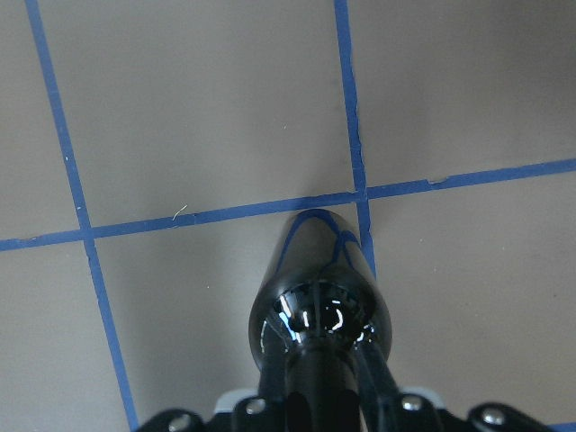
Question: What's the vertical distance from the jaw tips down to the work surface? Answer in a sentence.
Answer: The tool tip's height over the work surface is 199 millimetres.

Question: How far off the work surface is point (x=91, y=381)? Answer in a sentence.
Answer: Measured up from the work surface, point (x=91, y=381) is at 0 millimetres.

